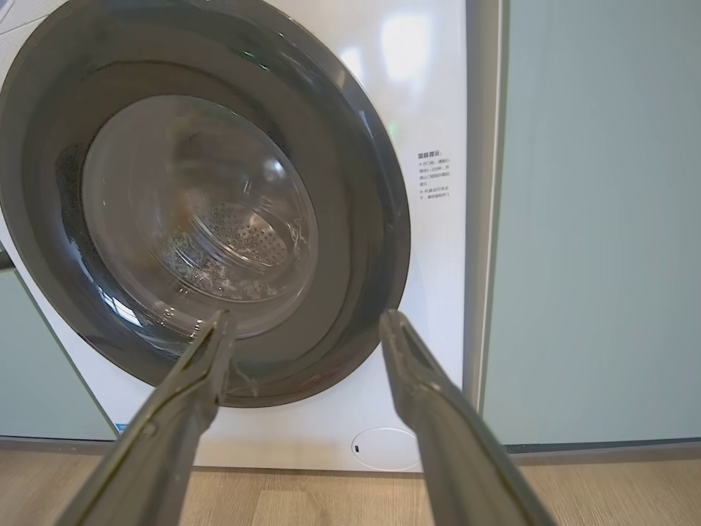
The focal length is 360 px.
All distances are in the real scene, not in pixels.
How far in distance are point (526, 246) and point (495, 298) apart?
72 millimetres

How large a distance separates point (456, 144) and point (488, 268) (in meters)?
0.15

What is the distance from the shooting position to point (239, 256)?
17.73 inches

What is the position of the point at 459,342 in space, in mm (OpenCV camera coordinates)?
(135, 101, 475)

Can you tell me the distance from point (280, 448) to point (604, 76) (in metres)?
0.64

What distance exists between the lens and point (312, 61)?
1.010 ft

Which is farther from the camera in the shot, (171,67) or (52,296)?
(52,296)

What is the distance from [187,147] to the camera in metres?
0.38

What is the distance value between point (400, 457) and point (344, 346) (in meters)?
0.27

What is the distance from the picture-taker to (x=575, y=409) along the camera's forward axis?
21.10 inches

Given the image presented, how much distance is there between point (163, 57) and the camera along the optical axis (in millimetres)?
315

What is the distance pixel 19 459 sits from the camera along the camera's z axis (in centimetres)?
70.2

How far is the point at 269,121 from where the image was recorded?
34.3 centimetres

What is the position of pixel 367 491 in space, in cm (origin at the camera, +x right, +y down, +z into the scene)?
(2.7, 37.8, 59.9)

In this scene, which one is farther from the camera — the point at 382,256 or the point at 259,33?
the point at 382,256

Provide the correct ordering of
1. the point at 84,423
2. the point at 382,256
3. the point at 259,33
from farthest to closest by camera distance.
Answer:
the point at 84,423 → the point at 382,256 → the point at 259,33

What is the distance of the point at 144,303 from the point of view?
1.527 ft

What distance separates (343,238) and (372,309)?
85 mm

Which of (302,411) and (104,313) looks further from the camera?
(302,411)

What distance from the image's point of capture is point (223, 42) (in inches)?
12.07

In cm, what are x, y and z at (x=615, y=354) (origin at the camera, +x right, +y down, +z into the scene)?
(33.3, 11.6, 49.1)

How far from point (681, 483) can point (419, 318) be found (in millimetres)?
505

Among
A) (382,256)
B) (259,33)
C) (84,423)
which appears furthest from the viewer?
(84,423)
